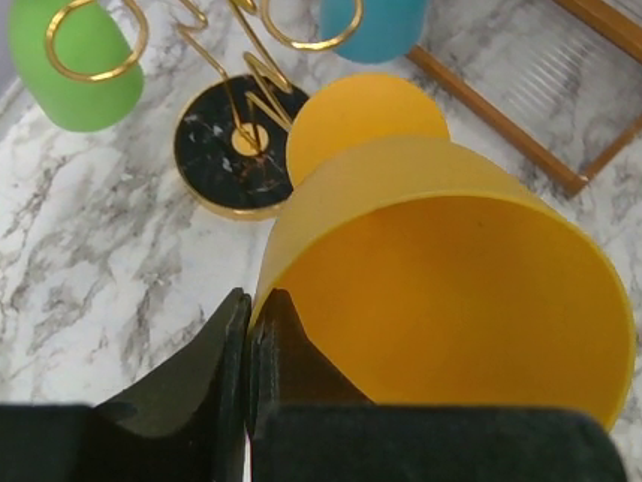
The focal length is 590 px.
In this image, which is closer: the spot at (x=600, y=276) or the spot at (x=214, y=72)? the spot at (x=600, y=276)
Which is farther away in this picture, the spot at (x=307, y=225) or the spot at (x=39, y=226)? the spot at (x=39, y=226)
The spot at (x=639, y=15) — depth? 474 mm
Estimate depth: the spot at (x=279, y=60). 629 mm
